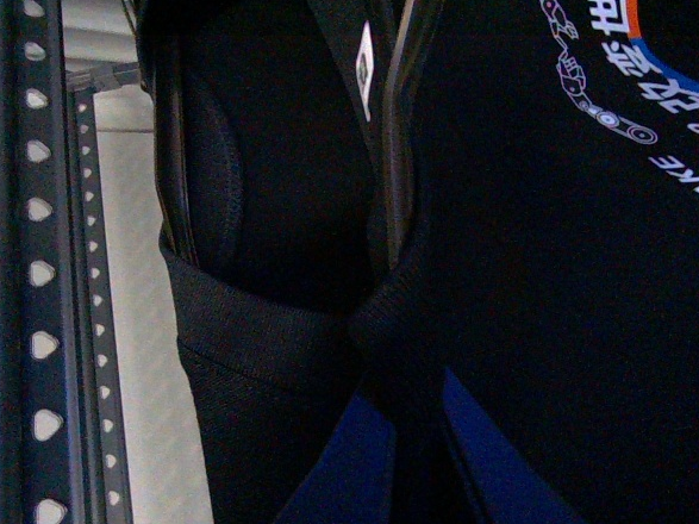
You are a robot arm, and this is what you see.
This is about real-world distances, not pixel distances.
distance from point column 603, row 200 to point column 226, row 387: 200 mm.
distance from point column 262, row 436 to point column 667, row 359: 171 mm.
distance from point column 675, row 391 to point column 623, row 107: 143 mm.
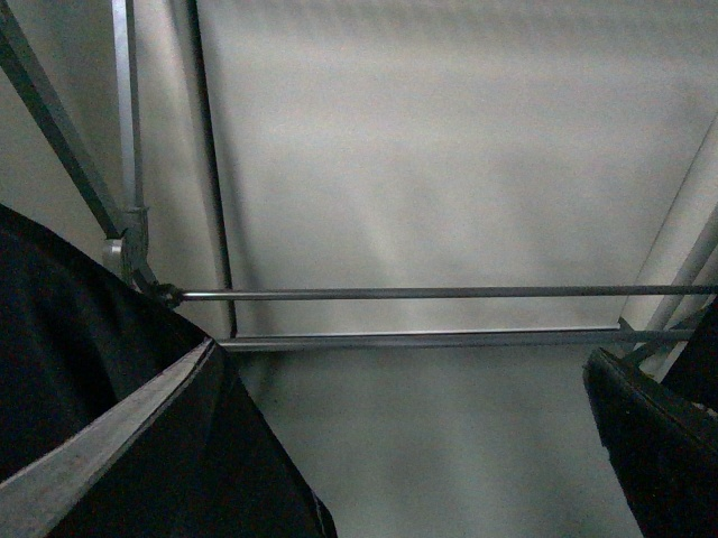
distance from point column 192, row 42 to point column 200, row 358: 1191 mm.
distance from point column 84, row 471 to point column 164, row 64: 1155 mm.
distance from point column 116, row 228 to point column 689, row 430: 894 mm.
